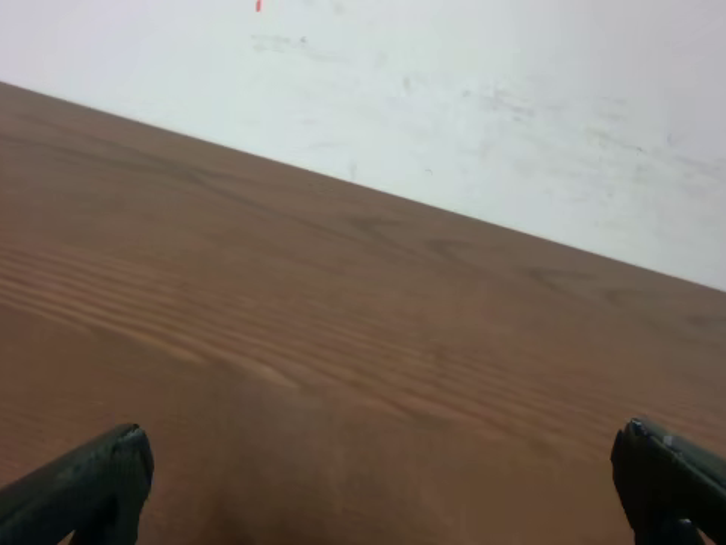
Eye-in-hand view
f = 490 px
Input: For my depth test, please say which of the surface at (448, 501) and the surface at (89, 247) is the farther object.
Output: Farther: the surface at (89, 247)
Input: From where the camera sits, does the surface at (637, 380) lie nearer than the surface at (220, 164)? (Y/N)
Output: Y.
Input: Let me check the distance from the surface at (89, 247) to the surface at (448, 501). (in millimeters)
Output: They're about 322 mm apart.
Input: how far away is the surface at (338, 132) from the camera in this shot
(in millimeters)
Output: Around 577 mm.
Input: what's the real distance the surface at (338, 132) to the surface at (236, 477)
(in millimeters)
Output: 418 mm
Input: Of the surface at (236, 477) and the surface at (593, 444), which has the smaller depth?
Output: Going with the surface at (236, 477).
